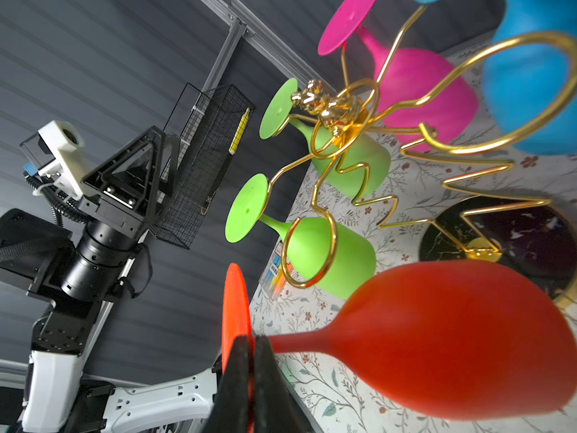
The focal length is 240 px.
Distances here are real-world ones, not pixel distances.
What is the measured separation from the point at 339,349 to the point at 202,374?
16.79 inches

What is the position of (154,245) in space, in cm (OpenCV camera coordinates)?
(-37.6, 7.7, 63.5)

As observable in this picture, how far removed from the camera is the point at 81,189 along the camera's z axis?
8.07 inches

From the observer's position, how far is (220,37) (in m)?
0.665

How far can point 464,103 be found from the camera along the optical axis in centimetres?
28.2

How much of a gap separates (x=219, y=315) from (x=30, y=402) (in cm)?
49.2

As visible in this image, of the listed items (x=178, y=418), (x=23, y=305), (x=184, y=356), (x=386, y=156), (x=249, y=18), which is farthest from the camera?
(x=184, y=356)

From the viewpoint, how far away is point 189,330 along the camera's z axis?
2.354 feet

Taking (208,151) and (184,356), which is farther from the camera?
(184,356)

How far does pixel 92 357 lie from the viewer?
1.922 feet

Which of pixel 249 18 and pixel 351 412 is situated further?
pixel 249 18

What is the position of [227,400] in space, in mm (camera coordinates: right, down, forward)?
(-16, 45, 62)

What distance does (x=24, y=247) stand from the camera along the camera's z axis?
21.1cm

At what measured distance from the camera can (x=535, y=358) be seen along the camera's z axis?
4.55 inches

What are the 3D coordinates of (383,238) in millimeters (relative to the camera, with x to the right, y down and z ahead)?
(172, 38, 491)

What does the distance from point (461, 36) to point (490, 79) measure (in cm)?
46.5

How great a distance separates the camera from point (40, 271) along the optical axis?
8.82 inches

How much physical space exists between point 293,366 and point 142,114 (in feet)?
2.204

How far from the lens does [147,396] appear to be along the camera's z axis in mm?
392

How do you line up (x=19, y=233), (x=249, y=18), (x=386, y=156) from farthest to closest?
(x=249, y=18)
(x=386, y=156)
(x=19, y=233)

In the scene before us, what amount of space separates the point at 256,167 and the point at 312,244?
0.533 meters

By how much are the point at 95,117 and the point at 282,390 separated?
0.711m
